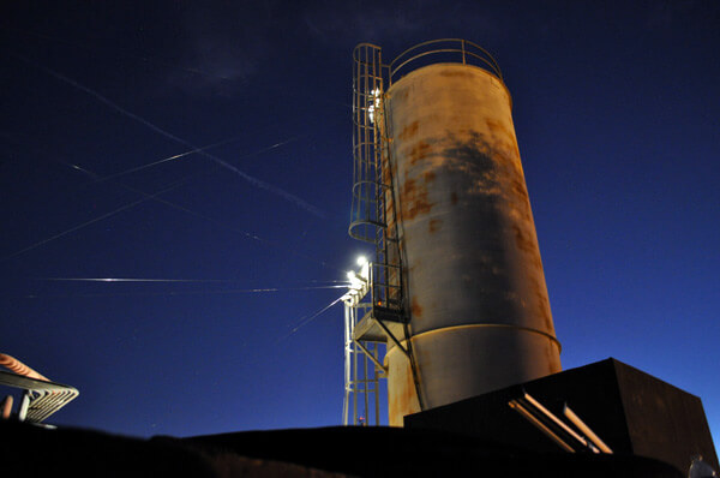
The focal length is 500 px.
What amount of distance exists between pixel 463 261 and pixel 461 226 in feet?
3.55

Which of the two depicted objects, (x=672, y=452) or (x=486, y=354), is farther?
(x=486, y=354)

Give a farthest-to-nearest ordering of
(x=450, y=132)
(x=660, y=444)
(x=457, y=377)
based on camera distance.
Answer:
(x=450, y=132) > (x=457, y=377) > (x=660, y=444)

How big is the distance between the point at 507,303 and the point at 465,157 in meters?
4.68

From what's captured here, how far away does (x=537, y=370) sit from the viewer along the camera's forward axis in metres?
13.3

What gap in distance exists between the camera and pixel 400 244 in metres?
15.9

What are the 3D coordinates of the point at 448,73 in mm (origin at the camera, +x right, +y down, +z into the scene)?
(3031, -5671, 17250)

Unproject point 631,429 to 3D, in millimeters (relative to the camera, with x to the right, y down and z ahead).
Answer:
(3696, 2586, 6824)

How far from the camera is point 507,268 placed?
46.8ft

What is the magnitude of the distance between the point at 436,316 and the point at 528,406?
1003 centimetres

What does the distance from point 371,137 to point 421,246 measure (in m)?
6.28

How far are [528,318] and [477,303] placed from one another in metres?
1.58

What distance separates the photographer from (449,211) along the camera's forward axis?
14.9 meters

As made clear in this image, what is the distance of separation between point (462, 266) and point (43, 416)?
10263 millimetres

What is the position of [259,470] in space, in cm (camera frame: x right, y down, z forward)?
(-40, 92, 199)

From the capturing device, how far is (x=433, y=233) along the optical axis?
14.9 metres

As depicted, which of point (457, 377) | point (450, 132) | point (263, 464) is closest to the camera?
point (263, 464)

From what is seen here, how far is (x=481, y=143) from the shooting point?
52.3 ft

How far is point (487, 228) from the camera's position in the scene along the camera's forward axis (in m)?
14.6

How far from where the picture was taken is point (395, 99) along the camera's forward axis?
18.1m

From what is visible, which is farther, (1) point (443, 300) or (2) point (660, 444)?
(1) point (443, 300)

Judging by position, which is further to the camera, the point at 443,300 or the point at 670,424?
the point at 443,300

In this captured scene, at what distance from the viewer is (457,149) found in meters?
15.7
